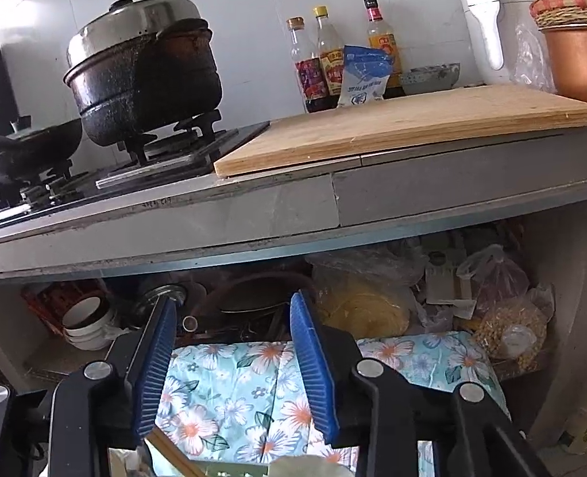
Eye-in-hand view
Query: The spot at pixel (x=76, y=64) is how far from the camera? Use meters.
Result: Looks like 0.431 m.
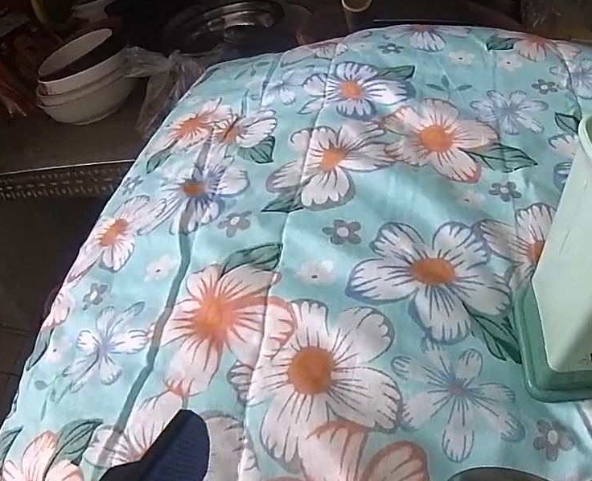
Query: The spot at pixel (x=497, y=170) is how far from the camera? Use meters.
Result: Looks like 0.260 m.
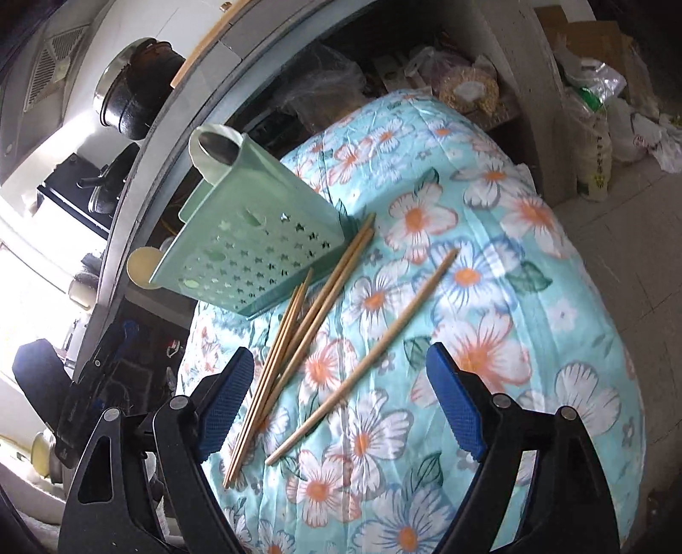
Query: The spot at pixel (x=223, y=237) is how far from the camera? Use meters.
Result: Looks like 0.204 m.
